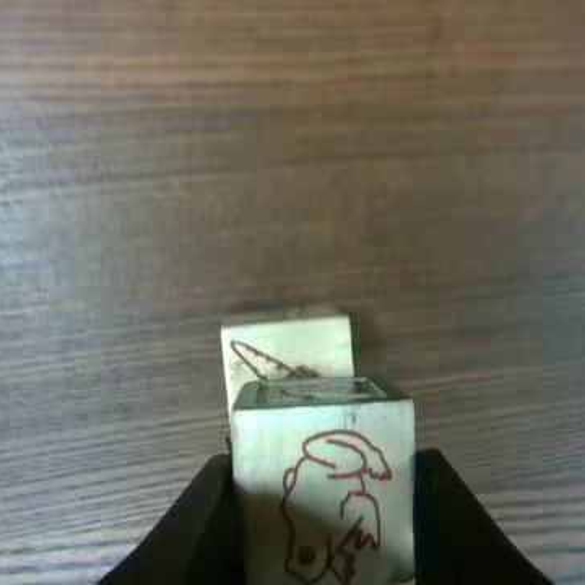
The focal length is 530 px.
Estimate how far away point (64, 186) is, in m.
0.144
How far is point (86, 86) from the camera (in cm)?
14.3
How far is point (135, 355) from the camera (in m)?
0.148
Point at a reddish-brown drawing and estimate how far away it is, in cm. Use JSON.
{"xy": [340, 462], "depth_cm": 8.3}
